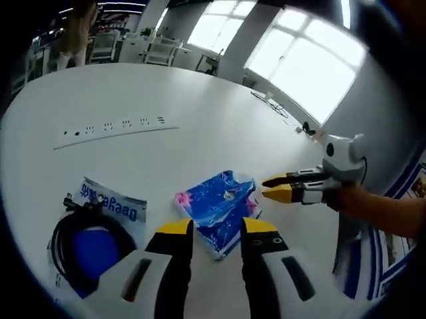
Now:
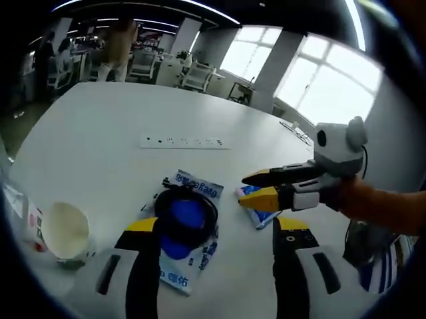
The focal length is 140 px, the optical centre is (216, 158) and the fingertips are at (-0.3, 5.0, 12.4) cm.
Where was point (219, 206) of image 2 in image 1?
[144, 231]
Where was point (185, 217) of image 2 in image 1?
[91, 258]
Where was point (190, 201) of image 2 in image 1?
[100, 228]
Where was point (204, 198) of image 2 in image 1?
[116, 224]
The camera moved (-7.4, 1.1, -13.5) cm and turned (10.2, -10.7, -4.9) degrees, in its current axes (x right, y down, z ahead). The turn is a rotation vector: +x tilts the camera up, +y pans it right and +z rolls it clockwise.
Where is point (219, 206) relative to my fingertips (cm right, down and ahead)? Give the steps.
Same point in image 1: (144, 231)
Lens distortion: too large to triangulate
Depth ≈ 27.4 cm
Right of the camera ≈ 0.6 cm
Down from the camera ≈ 9.9 cm
From the fingertips = (right, down, depth) - fingertips = (0.6, 9.9, 27.4) - (-0.3, 5.0, 12.4) = (0.9, 4.9, 15.0) cm
Is that point where the fingertips would close? no
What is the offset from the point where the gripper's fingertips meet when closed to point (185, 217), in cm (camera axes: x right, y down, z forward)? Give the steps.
Same point in image 1: (91, 258)
Lens distortion: too large to triangulate
Depth ≈ 21.2 cm
Right of the camera ≈ -5.2 cm
Down from the camera ≈ 9.8 cm
From the fingertips = (right, down, depth) - fingertips = (-5.2, 9.8, 21.2) - (-0.3, 5.0, 12.4) = (-4.9, 4.8, 8.8) cm
Is that point where the fingertips would close? no
